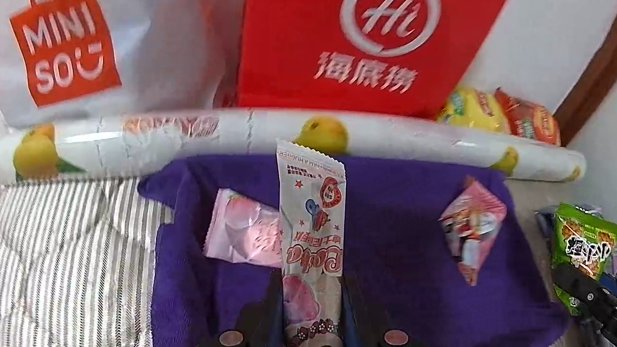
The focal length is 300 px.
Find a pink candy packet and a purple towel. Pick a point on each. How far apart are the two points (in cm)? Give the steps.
Pink candy packet: at (241, 233), depth: about 20.9 cm
Purple towel: at (405, 256), depth: about 25.5 cm
Difference across the image: about 13.5 cm
Depth difference = 25.5 - 20.9 = 4.6 cm
Total distance = sqrt(difference across the image^2 + depth difference^2) = sqrt(13.5^2 + 4.6^2) = 14.3 cm
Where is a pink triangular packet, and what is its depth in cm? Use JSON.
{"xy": [472, 228], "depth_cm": 23.6}
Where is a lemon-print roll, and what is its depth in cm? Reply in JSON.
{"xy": [268, 137], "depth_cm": 22.6}
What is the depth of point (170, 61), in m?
0.194
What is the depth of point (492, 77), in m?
0.419
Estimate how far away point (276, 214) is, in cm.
21.6
